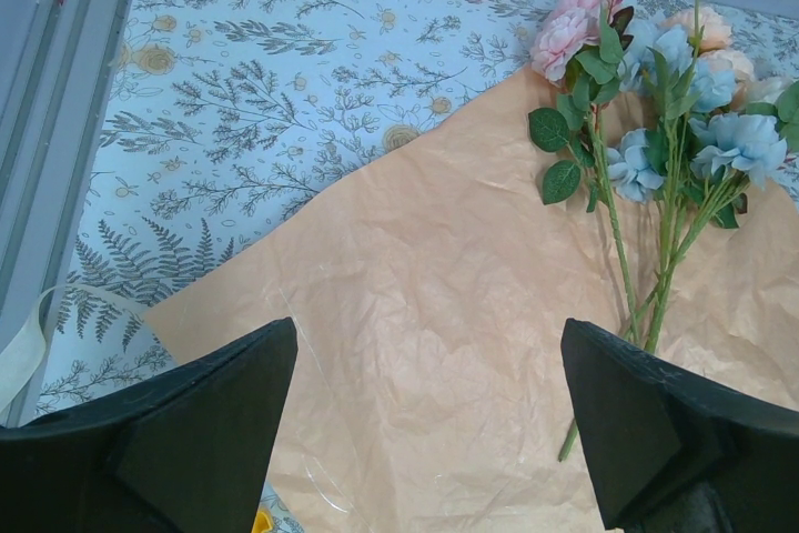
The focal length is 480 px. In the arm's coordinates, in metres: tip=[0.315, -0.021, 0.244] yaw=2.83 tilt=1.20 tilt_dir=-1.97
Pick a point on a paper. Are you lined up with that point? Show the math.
Paper: pixel (427, 272)
Going straight down, the gripper lands at: (371, 388)
Offset right in the picture ≈ 0.041 m
Offset up in the picture ≈ 0.091 m
Picture right, in the arm's axes = (cos(yaw), sin(yaw)) = (cos(2.83), sin(2.83)) = (-0.952, 0.307)
Picture up, in the arm's axes = (-sin(yaw), cos(yaw)) = (-0.307, -0.952)
Move = offset right × picture right + offset up × picture up = 0.041 × (-0.952, 0.307) + 0.091 × (-0.307, -0.952) = (-0.067, -0.074) m
Target = tip + move = (0.315, -0.021) + (-0.067, -0.074) = (0.248, -0.095) m
Distance to move = √((-0.067)² + (-0.074)²) = 0.100 m
Lined up (within 0.02 m)? 0.100 ≥ 0.02, so no
